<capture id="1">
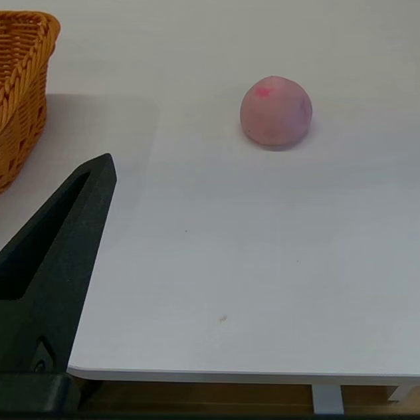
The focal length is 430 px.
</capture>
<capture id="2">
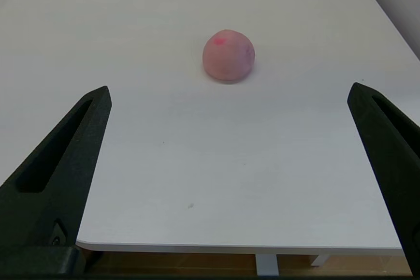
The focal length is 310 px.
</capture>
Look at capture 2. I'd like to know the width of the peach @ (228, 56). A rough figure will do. 62 millimetres
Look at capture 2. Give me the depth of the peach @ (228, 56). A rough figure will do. 349 millimetres
